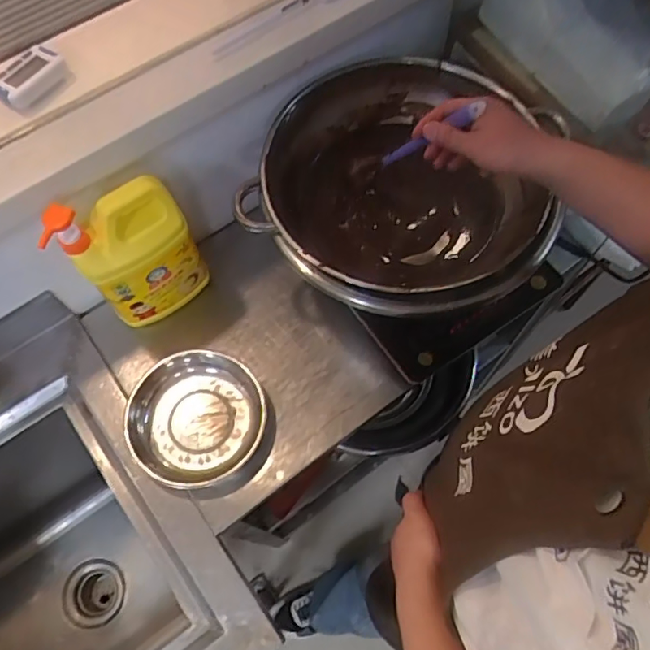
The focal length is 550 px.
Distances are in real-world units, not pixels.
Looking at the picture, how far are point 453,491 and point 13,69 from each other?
0.648 metres

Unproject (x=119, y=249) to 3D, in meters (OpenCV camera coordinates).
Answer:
(-0.244, -0.090, 0.657)

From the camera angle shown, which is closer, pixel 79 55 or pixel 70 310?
pixel 79 55

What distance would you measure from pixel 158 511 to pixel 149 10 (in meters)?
0.611

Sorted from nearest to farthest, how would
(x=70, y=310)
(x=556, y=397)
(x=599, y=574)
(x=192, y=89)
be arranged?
1. (x=599, y=574)
2. (x=556, y=397)
3. (x=192, y=89)
4. (x=70, y=310)

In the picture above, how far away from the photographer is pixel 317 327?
0.817 m

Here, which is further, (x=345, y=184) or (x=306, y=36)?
(x=345, y=184)

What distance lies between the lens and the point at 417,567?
0.513 meters

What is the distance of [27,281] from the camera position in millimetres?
722

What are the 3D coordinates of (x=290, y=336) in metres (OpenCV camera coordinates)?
(-0.050, 0.017, 0.809)

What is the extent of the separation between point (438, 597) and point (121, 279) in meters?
0.493

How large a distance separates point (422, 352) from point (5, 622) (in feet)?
3.019

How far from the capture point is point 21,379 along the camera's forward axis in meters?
0.786

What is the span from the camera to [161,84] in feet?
2.059

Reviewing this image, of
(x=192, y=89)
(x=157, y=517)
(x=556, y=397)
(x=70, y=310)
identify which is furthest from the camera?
(x=70, y=310)

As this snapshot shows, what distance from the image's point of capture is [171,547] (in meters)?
0.700

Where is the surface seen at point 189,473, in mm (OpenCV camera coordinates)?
(-174, 191, 712)

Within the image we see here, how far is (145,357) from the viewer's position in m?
0.829

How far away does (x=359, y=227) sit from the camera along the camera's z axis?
77.6 centimetres

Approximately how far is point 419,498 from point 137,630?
71.6 cm

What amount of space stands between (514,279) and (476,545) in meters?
0.349

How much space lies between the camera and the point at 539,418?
1.295 feet

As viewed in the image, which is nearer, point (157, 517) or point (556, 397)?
point (556, 397)
